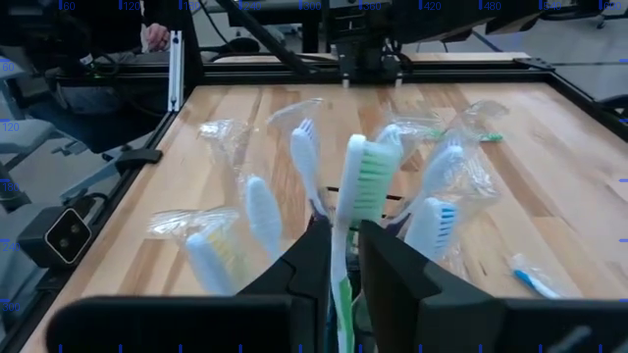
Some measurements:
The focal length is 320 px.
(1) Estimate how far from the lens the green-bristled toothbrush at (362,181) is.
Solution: 5 in
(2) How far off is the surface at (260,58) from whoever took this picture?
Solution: 29 in
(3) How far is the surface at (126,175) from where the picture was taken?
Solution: 17 in
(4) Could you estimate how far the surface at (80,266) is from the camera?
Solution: 13 in
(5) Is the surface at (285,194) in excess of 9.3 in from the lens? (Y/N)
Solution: Y
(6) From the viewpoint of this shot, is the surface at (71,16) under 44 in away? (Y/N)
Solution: Y
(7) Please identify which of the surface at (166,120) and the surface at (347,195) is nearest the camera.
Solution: the surface at (347,195)
